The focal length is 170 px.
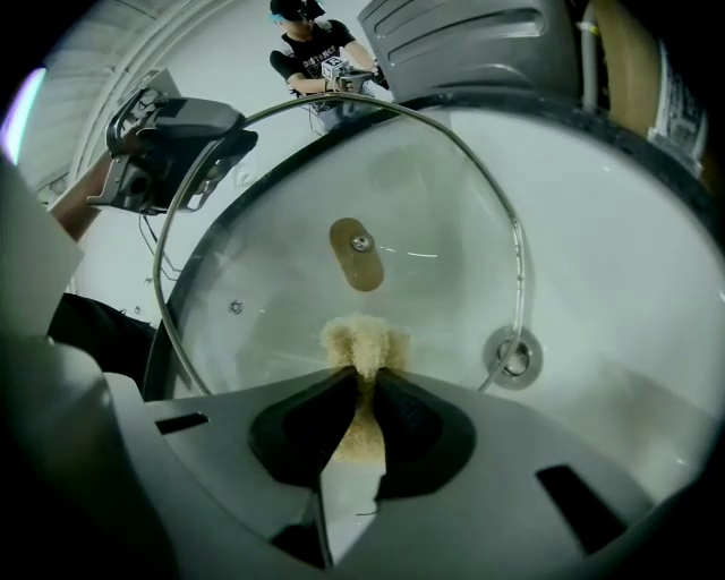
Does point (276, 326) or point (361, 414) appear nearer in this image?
point (361, 414)

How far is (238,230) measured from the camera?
16.9cm

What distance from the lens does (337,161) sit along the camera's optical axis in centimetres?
15.6

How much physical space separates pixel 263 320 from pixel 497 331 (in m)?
0.253

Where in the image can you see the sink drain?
[509, 357]

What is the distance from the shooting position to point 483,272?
0.164 metres

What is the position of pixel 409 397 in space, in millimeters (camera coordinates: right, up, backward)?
(20, -49, -68)

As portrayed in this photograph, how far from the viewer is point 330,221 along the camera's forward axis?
17.3 cm

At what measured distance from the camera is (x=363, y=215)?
0.173 meters

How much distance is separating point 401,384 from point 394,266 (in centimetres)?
12.1

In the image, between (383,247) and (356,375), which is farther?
(383,247)

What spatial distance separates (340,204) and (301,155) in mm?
68

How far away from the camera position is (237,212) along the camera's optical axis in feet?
0.533

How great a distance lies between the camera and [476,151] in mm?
137

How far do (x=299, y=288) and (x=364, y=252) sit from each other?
0.292ft

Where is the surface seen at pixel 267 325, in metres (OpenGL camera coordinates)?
(-0.109, -0.044, -0.177)

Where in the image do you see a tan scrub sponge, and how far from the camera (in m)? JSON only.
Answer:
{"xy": [364, 347], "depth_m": 0.106}

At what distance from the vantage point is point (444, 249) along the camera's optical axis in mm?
173
